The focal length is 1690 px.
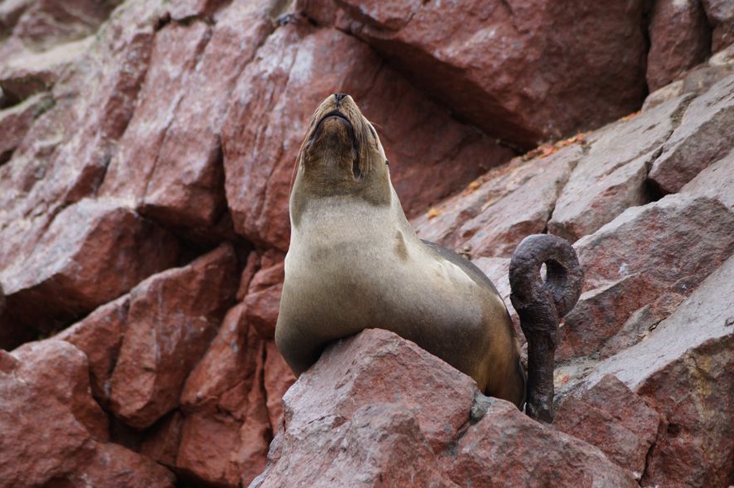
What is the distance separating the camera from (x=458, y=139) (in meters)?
15.0

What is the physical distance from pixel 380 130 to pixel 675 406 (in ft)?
26.9

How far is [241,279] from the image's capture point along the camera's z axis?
15.4 meters

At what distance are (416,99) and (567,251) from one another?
7411mm

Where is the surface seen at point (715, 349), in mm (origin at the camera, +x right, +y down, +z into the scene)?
(1420, 432, 6880)

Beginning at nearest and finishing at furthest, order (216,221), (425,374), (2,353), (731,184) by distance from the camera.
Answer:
(425,374)
(731,184)
(2,353)
(216,221)

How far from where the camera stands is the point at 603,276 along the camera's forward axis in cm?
881

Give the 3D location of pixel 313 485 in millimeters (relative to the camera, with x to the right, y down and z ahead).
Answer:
(-184, 835, 5824)

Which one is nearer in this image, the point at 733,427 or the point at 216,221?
the point at 733,427

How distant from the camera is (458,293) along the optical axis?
7524mm

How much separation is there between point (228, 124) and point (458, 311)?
823 cm

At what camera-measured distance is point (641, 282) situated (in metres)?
8.46

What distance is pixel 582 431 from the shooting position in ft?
23.3

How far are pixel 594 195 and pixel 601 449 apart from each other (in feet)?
11.4

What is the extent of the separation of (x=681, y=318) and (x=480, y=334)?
102 centimetres

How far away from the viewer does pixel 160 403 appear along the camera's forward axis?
14632 mm

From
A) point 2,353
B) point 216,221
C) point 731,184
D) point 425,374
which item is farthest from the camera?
point 216,221

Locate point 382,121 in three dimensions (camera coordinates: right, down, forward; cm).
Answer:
(13, -108, 1491)

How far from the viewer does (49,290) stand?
610 inches

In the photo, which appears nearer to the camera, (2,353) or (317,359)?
(317,359)

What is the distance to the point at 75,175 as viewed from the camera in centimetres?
1745

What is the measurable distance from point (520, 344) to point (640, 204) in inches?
60.7

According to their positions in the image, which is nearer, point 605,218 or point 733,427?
point 733,427
